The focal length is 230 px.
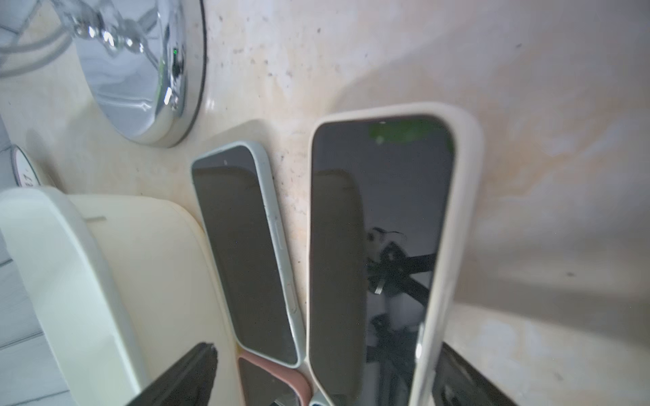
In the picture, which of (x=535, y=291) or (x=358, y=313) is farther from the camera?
(x=358, y=313)

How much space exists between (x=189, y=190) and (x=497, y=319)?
8.84 inches

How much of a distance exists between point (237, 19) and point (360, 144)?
0.10m

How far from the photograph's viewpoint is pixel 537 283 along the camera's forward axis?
0.09 metres

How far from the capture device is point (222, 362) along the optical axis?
0.597ft

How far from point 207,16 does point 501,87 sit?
0.16 meters

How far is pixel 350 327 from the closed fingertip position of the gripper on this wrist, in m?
0.03

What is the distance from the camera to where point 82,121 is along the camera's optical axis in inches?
11.32

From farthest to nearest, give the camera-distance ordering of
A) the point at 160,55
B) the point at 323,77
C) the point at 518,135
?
the point at 160,55 > the point at 323,77 > the point at 518,135

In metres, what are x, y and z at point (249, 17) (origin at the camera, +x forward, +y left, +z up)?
(0.126, 0.040, 0.101)

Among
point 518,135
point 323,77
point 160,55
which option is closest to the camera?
point 518,135

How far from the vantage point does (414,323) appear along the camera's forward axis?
0.10 metres

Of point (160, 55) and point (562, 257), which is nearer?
point (562, 257)

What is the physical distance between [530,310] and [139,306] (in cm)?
19.4

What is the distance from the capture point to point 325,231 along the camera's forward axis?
0.12 metres

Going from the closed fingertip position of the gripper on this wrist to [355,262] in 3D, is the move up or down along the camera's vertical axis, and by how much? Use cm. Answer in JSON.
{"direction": "up", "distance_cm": 2.8}

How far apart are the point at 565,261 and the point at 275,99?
146 mm

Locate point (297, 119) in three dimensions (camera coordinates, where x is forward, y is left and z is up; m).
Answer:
(0.126, 0.013, 0.048)

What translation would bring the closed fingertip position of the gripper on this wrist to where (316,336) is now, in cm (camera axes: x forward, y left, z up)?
(4.9, 0.4, -2.2)

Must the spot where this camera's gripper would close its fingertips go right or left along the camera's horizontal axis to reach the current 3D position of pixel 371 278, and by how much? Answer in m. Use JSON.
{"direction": "right", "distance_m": 0.023}

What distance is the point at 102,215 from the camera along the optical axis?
0.450 ft

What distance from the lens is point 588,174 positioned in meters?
0.07

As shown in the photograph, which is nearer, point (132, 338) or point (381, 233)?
point (381, 233)

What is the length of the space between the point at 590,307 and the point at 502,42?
0.09 m

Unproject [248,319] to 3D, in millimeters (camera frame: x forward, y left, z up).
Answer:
(182, 58, -79)

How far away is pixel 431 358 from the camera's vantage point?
0.283 ft

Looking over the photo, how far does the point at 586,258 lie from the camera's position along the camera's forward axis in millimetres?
79
